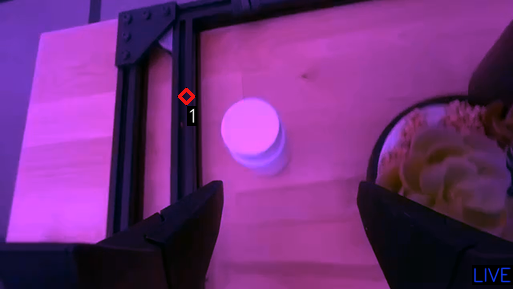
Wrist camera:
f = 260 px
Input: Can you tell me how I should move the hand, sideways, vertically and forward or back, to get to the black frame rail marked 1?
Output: left 0.072 meters, up 0.021 meters and forward 0.124 meters
